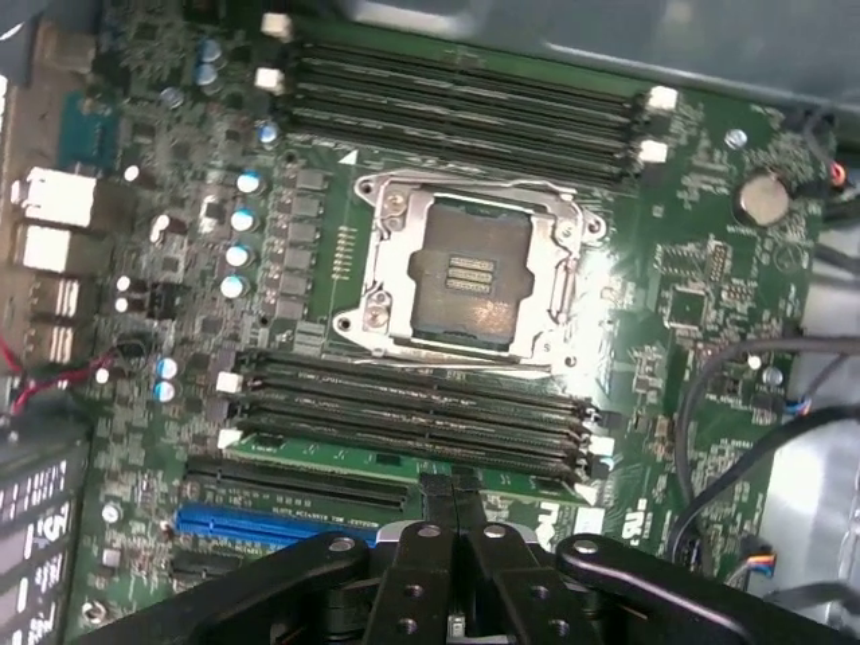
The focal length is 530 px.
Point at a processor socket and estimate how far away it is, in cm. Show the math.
Location: (470, 272)
Opposite edges: (461, 362), (477, 182)
Apparent span = √((477 - 461)² + (362 - 182)²) = 181 px
True span ≈ 7.4 cm
Distance = focal length · true span / apparent span = 530 · 7.4 / 181 = 21.7 cm
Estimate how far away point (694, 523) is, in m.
0.220
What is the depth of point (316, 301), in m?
0.216
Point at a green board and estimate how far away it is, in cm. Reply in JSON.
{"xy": [681, 281], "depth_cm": 22.0}
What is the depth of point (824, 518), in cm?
23.6
